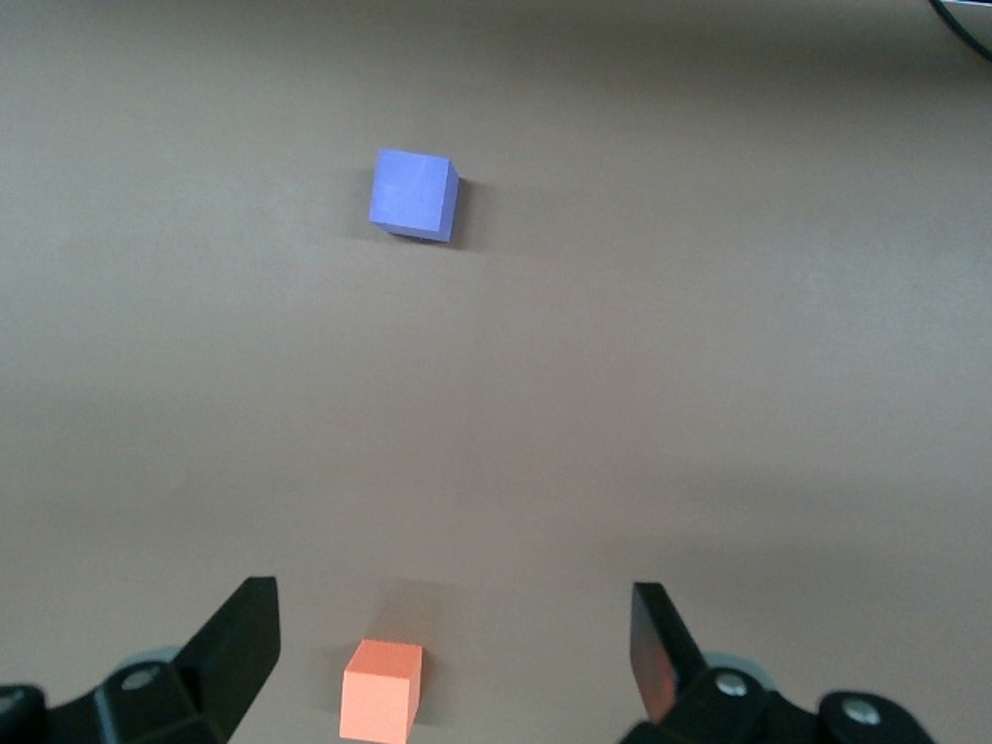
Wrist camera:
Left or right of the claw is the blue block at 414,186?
left
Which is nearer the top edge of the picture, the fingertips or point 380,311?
point 380,311
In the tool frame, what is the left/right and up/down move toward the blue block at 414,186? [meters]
left 0.055, up 0.174
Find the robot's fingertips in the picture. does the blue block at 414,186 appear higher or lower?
higher
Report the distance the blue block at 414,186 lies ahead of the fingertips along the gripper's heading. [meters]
0.347
